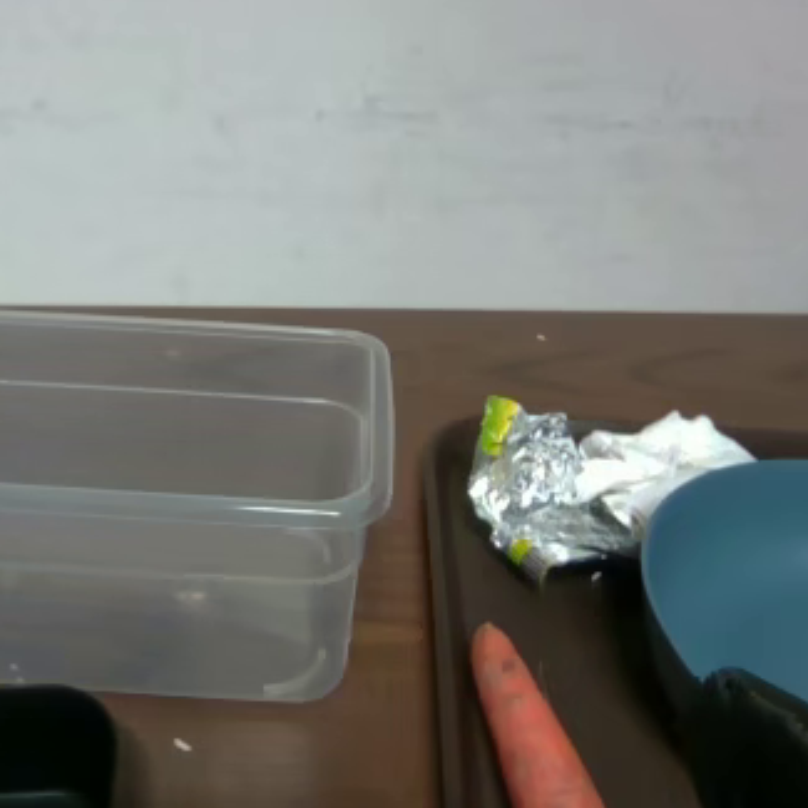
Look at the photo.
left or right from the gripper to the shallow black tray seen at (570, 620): right
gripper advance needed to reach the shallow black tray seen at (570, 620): 0.200 m
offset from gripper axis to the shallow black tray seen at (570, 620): right: 0.110 m, down: 0.149 m
